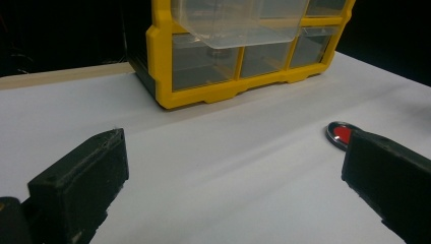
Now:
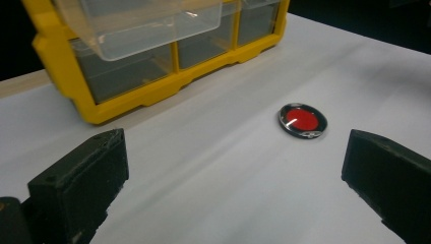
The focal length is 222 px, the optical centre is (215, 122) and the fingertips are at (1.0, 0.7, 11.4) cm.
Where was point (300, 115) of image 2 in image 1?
[346, 132]
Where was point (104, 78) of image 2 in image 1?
[182, 72]
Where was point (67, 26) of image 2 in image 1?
[176, 23]
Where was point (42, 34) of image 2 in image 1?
[157, 25]
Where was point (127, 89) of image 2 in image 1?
[195, 85]
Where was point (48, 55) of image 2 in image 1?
[155, 42]
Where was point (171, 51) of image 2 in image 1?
[236, 61]
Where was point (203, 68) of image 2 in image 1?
[258, 80]
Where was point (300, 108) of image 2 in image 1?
[345, 126]
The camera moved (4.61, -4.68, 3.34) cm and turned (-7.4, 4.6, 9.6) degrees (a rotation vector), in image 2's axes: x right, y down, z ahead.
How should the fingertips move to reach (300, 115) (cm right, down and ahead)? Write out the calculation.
In image 1: (346, 132)
Lens distortion: small
Without the rotation = (346, 132) rotated by (7.4, -4.6, -9.6) degrees = (322, 84)
Shift in y = 84 - 115 = -31 px
Pixels from centre = 84 - 122 = -38 px
Depth = (focal length · move down - pixels from centre · move ahead) / shift = (222 · (-4.68) - (-38) · 3.34) / (-31) = (-1038.96 - (-126.92)) / (-31) = -912.04 / (-31) = 29.4 cm
Right of the camera = (x - centre x) · depth / focal length = (300 - 215) · 29.4 / 222 = 11.3 cm
Down from the camera = (y - centre y) · depth / focal length = (115 - 122) · 29.4 / 222 = -0.9 cm
From the fingertips = (right, down, depth) - fingertips = (11.3, -0.9, 29.4) - (1.0, 0.7, 11.4) = (10.3, -1.6, 18.0) cm
Between the fingers? no
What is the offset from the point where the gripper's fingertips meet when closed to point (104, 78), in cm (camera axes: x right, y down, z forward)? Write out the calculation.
In image 1: (182, 72)
Lens distortion: small
Without the rotation = (182, 72) rotated by (7.4, -4.6, -9.6) degrees = (151, 48)
Shift in x = 151 - 104 = 47 px
Pixels from centre = 151 - 215 = -64 px
Depth = (focal length · move right - pixels from centre · move ahead) / shift = (222 · 4.61 - (-64) · 3.34) / 47 = (1023.42 - (-213.76)) / 47 = 1237.18 / 47 = 26.3 cm
Right of the camera ≈ -13.4 cm
Down from the camera ≈ -5.2 cm
From the fingertips = (right, down, depth) - fingertips = (-13.4, -5.2, 26.3) - (1.0, 0.7, 11.4) = (-14.4, -5.9, 14.9) cm
Between the fingers? no
